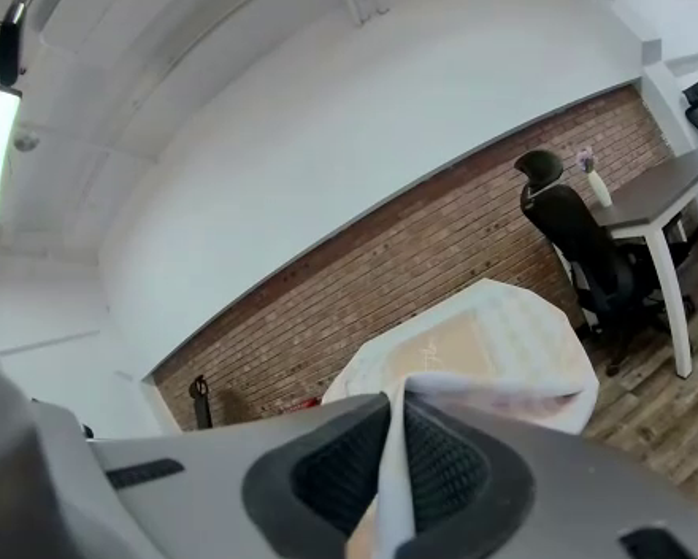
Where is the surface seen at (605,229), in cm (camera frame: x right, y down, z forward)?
(101.9, -20.7, 62.4)

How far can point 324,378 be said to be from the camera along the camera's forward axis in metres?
1.694

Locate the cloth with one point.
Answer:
[471,339]

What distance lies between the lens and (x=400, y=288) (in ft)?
4.853

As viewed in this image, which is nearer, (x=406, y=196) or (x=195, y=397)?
(x=406, y=196)

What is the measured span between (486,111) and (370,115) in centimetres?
72.1

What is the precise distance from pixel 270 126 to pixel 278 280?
1111mm

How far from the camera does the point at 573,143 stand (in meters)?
1.042

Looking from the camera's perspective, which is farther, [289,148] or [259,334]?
[259,334]

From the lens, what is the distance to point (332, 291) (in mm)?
1625

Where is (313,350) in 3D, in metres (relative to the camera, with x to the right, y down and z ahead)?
(-0.262, 0.502, 1.703)

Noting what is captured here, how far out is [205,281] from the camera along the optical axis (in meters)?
1.803

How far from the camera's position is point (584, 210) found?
2.057 feet

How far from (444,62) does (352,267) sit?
59.66 inches

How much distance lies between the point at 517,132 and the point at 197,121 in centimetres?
256.2

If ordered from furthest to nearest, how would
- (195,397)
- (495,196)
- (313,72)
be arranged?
(195,397), (313,72), (495,196)

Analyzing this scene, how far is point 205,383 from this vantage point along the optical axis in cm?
186.0

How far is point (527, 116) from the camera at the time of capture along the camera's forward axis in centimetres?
103.2
